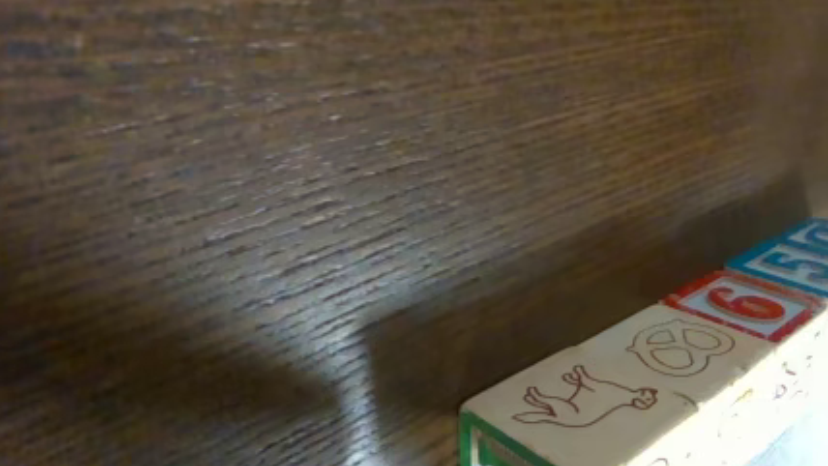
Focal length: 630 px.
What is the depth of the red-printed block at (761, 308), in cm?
14.7
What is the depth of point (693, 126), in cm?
13.6
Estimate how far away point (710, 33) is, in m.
0.129
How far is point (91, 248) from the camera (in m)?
0.064
